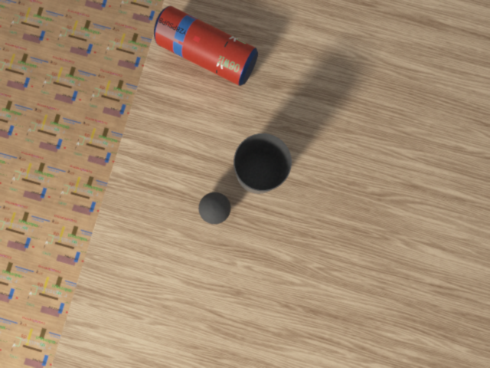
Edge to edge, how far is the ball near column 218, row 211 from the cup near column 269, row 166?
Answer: 2.5 centimetres
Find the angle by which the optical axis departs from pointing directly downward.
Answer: 4 deg
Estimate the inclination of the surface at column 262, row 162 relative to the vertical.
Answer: 90 deg
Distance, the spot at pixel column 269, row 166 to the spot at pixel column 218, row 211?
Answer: 9.9 centimetres
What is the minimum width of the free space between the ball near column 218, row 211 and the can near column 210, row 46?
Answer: 14.7 centimetres
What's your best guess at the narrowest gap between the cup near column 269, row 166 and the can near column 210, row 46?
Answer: 8.6 centimetres
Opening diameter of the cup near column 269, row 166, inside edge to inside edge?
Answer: 6.2 centimetres
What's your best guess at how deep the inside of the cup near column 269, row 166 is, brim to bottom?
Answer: 9.5 centimetres
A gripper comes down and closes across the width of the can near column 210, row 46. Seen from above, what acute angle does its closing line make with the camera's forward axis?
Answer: 27 deg
